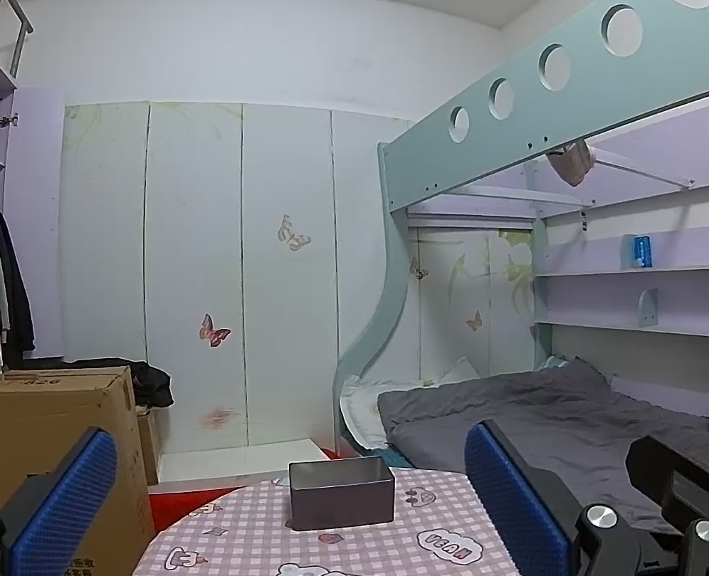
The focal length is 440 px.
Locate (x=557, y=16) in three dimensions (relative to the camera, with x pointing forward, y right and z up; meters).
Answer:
(1.868, 1.154, 1.452)

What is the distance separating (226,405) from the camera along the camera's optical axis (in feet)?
5.475

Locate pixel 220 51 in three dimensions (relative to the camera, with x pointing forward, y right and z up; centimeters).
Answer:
(171.3, -56.7, 107.3)

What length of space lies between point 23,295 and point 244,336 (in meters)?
0.881

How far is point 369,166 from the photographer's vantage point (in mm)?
1915

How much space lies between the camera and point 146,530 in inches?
38.78

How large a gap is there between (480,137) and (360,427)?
1.119 m

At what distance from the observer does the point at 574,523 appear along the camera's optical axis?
0.233 feet

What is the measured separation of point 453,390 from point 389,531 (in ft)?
4.010

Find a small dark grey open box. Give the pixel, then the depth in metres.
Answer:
(340,493), 0.532 metres

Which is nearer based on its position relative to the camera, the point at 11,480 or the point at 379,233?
the point at 11,480

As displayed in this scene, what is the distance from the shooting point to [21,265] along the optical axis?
4.262 ft

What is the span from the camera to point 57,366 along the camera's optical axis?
1.351 meters

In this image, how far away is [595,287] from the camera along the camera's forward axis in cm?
185.3

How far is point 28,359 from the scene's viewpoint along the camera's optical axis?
1.290 meters

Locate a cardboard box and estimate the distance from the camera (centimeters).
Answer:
(11, 443), 78.1 centimeters

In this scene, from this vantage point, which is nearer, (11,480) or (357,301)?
(11,480)

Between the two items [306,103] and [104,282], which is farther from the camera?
[306,103]

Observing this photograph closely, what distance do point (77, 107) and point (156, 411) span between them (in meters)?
1.305
